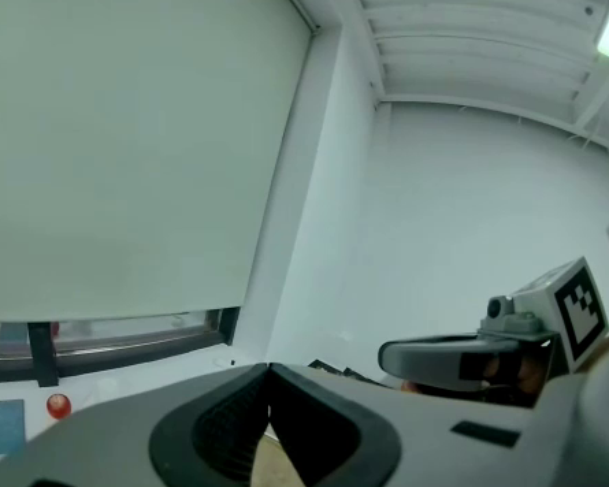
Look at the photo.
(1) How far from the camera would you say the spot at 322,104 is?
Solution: 1.035m.
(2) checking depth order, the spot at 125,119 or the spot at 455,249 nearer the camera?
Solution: The spot at 125,119.
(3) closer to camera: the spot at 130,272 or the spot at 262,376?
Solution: The spot at 262,376.
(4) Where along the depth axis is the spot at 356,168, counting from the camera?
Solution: 1.579m.
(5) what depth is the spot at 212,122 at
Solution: 0.683m.
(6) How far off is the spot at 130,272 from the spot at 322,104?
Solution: 1.183m.
